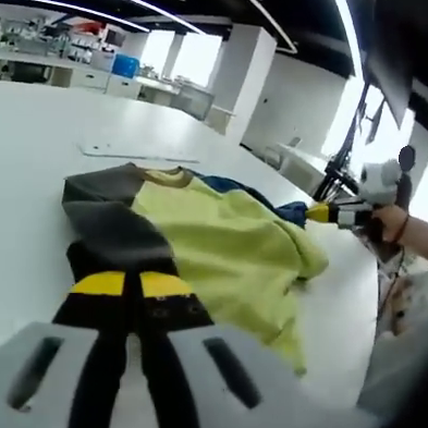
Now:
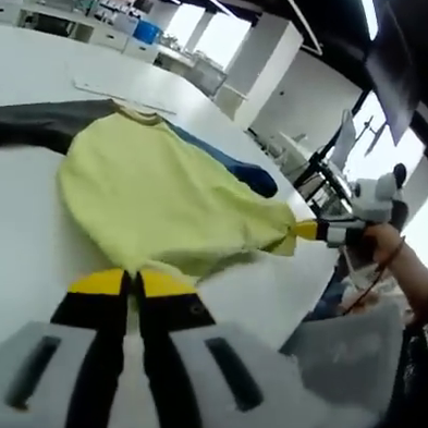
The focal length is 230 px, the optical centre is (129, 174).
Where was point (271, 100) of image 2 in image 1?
[257, 110]
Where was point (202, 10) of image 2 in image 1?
[172, 33]
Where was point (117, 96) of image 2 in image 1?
[133, 155]
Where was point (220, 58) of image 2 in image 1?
[200, 79]
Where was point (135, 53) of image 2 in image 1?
[119, 90]
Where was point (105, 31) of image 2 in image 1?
[83, 71]
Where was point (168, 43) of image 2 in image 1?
[145, 72]
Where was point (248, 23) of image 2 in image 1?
[220, 37]
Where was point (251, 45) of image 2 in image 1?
[227, 59]
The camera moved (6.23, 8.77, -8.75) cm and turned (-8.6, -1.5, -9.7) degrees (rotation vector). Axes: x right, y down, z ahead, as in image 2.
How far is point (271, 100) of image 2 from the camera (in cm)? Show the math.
Same point in image 1: (257, 110)
Lens distortion: too large to triangulate
Depth ≈ 439.3 cm
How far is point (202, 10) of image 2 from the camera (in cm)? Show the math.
Same point in image 1: (172, 33)
Lens distortion: too large to triangulate
Depth ≈ 527.7 cm
